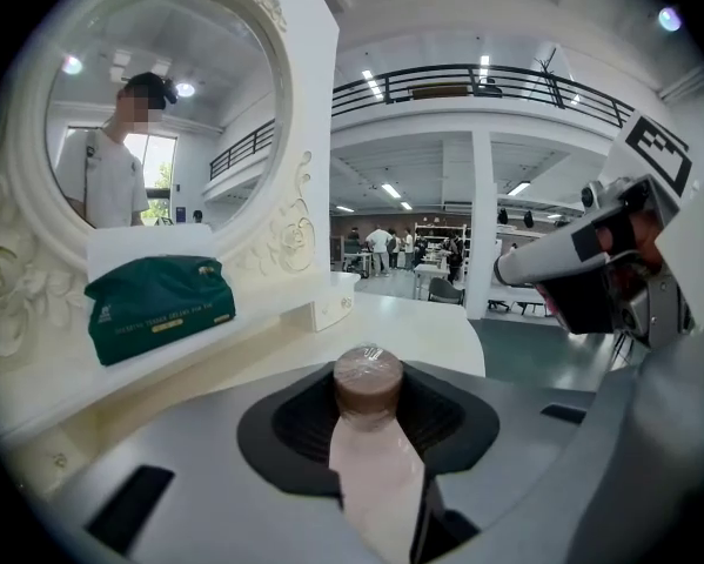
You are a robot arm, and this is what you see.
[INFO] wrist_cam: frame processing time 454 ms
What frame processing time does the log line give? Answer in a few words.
454 ms
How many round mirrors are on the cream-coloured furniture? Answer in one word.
One
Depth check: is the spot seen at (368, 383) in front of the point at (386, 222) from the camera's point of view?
Yes.
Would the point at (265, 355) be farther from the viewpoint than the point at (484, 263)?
No.
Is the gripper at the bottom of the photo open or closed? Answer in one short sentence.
It is closed around an object.
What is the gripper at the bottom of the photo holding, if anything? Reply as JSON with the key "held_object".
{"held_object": "pale pink bottle-like item with a brown top"}
